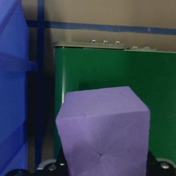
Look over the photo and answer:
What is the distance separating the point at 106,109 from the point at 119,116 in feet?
0.034

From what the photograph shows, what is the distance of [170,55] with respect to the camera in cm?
19.9

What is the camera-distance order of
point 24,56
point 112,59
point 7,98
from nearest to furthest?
point 7,98 → point 112,59 → point 24,56

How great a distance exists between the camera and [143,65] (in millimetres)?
199

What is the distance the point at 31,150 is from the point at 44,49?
0.160 m

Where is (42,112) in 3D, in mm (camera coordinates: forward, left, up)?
(268, 71, -40)

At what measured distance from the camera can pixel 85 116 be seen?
4.56 inches

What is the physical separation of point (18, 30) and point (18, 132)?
12.4cm

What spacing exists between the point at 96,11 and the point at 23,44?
0.117 m

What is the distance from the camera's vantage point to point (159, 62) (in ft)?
0.655

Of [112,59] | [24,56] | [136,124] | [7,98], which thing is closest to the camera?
[136,124]

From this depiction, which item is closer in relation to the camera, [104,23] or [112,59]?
[112,59]

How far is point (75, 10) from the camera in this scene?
25.5 centimetres

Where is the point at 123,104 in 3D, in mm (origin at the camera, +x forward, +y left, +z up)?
(126, -26, -12)

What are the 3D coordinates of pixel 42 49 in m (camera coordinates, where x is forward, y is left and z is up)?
(0.258, 0.068, 0.059)

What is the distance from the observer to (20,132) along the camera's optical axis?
0.720 feet

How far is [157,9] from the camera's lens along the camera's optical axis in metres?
0.259

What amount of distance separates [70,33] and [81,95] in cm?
14.4

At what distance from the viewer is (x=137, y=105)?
122 millimetres

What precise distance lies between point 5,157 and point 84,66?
0.406 ft

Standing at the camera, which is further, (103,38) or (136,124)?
(103,38)

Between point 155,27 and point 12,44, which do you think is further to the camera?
point 155,27

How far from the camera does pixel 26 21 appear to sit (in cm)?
25.3
